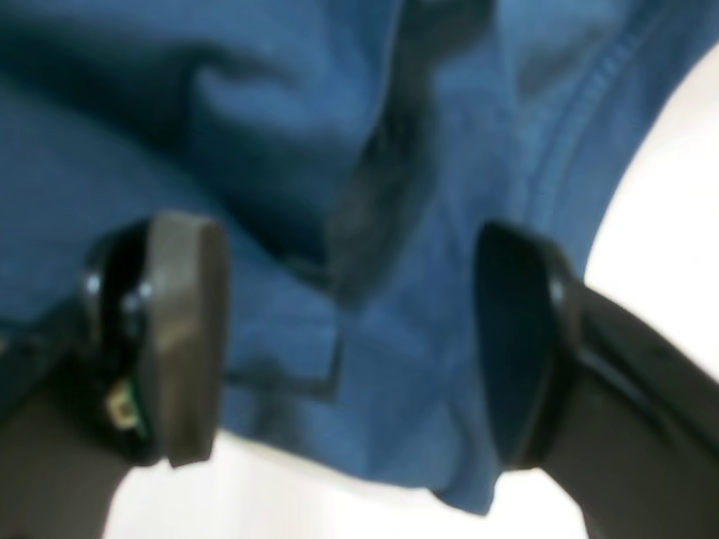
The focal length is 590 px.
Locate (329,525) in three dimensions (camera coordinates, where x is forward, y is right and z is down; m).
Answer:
(0.157, -0.008, 0.070)

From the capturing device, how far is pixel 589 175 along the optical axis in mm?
172

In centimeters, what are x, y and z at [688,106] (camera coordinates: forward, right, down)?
(20.3, 11.1, -5.4)

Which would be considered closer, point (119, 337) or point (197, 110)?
point (119, 337)

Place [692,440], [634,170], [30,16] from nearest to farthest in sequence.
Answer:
[692,440] < [30,16] < [634,170]

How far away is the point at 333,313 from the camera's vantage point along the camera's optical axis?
0.152 metres

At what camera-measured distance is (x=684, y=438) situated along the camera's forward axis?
0.205 feet

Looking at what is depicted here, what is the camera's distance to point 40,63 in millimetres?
139

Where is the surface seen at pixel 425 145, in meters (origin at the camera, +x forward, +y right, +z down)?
(0.158, 0.017, -0.033)

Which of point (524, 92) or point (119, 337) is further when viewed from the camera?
point (524, 92)

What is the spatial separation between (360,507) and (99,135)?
11.9 centimetres

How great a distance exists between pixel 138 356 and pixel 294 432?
0.260 ft

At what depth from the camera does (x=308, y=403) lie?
151 millimetres

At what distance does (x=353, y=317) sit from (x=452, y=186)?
44 millimetres

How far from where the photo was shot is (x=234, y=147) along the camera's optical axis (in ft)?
0.466

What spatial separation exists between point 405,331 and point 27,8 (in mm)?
117

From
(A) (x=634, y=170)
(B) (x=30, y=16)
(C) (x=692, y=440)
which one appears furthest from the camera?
(A) (x=634, y=170)

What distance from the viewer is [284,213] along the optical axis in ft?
0.483

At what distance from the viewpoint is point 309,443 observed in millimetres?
153

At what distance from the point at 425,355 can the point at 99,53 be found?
4.26 inches

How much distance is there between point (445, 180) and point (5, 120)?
109 mm

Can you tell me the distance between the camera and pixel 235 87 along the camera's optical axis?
14.0 centimetres

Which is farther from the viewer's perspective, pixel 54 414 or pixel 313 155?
pixel 313 155
